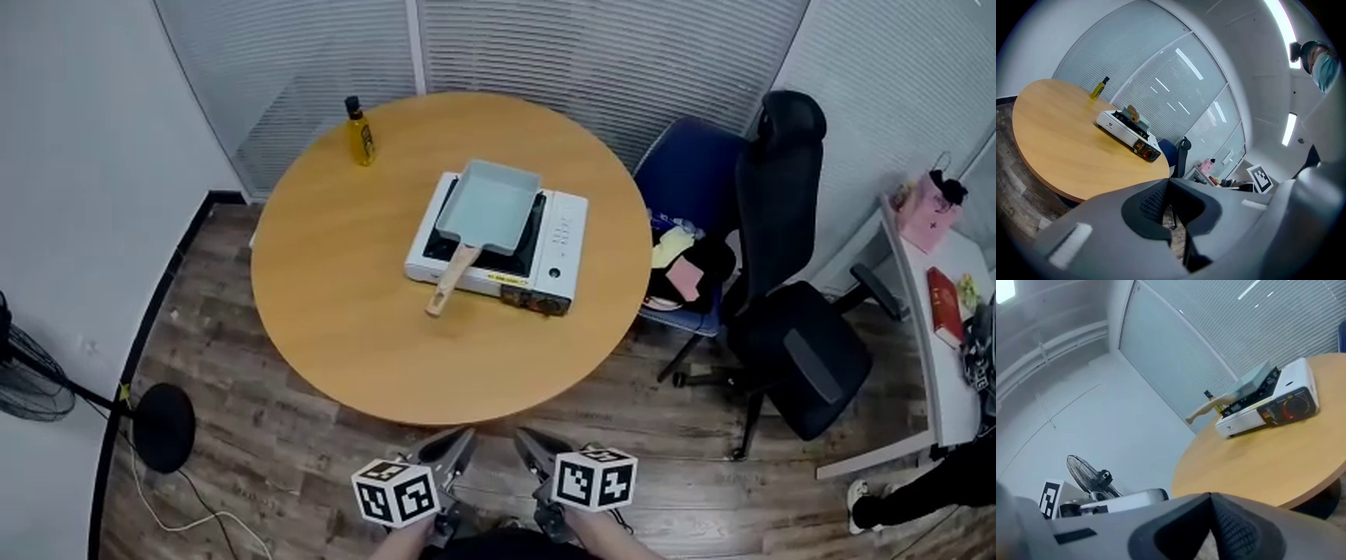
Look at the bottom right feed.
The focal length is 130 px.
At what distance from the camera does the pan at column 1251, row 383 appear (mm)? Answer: 301mm
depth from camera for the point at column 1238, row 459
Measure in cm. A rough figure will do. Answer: 30cm
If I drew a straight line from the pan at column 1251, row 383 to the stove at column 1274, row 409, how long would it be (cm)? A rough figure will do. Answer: 10cm
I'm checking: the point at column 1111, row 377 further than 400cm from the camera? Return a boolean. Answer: False
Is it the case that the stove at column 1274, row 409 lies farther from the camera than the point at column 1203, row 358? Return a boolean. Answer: False
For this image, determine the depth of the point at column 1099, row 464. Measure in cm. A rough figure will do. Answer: 161cm
